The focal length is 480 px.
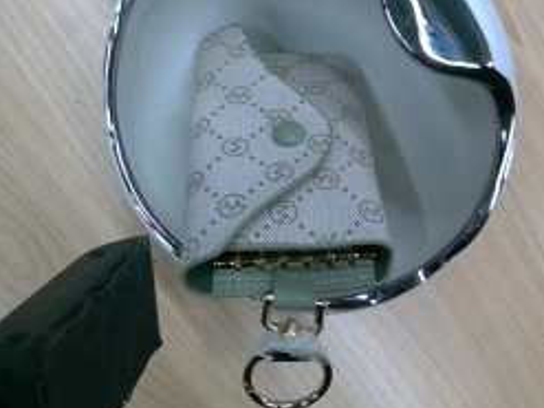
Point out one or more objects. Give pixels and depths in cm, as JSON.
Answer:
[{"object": "beige monogrammed key pouch", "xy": [280, 166], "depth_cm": 15.0}, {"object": "white chrome-rimmed bowl", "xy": [155, 109], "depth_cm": 17.9}]

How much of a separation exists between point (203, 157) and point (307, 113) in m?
0.038

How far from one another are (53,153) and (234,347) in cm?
11.9

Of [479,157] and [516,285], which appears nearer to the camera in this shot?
[479,157]

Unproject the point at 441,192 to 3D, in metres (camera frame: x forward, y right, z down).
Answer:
(0.160, 0.058, -0.004)

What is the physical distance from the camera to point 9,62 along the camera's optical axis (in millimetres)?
224

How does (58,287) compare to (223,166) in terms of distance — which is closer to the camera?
(58,287)

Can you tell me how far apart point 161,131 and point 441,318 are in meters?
0.166

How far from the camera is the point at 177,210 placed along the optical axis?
164 millimetres

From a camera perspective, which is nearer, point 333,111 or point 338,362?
point 333,111

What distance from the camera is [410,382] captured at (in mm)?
234

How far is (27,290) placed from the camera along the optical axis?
8.45 inches

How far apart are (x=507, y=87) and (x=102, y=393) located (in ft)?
0.414

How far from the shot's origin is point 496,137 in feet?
0.458

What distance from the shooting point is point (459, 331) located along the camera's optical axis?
0.790ft

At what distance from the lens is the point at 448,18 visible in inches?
5.00

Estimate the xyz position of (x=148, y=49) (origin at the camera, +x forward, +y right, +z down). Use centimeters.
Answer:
(17.2, -4.2, -5.3)

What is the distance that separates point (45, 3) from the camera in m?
0.229
